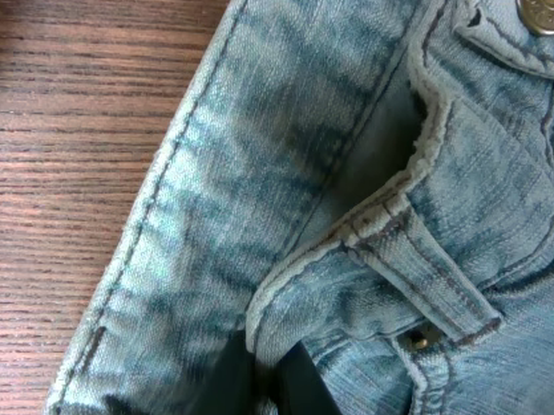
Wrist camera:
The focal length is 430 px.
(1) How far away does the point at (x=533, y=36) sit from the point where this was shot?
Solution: 10.7 centimeters, roughly.
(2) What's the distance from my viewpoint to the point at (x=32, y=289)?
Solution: It's 9.9 centimeters away.
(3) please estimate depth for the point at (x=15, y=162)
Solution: Maybe 9.0 centimeters.
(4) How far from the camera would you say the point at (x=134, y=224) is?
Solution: 9.8 centimeters from the camera.
